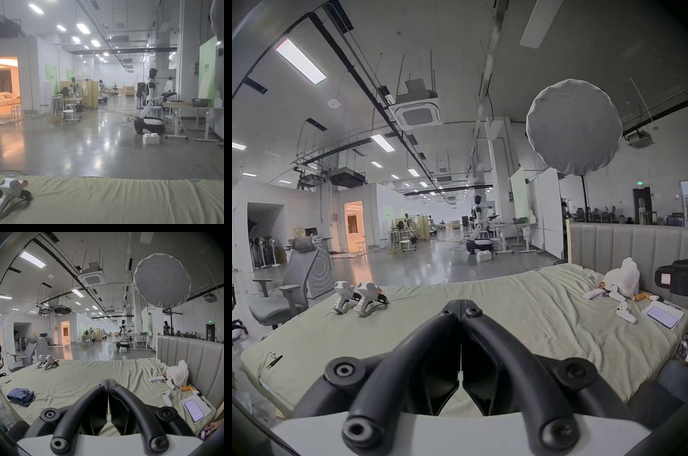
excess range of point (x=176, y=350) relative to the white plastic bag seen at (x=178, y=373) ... 0.200 metres
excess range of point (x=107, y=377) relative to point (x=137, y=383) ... 0.137 metres
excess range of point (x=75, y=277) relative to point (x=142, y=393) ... 2.233 metres
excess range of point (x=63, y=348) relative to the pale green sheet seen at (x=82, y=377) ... 4.615 metres
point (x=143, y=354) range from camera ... 3.201 metres
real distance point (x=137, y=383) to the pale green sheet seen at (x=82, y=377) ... 0.501 metres
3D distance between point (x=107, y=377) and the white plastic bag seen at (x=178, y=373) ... 0.605 metres
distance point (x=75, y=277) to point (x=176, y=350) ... 4.330 metres
